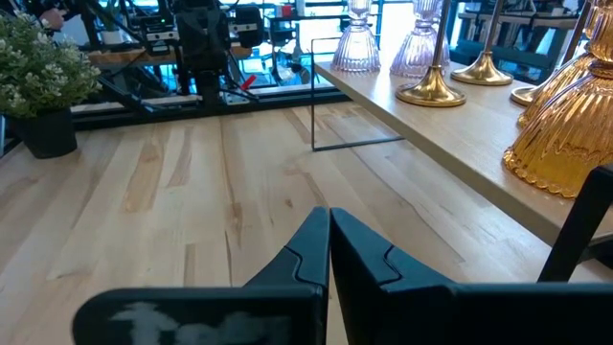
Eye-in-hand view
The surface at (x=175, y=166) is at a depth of 50 centimeters.
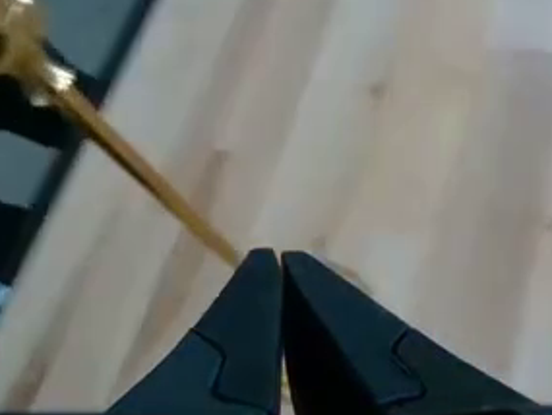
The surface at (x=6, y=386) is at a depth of 35 centimeters.
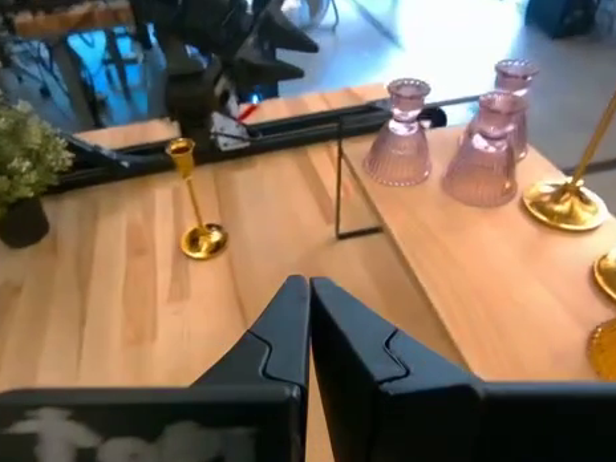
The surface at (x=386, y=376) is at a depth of 6 centimeters.
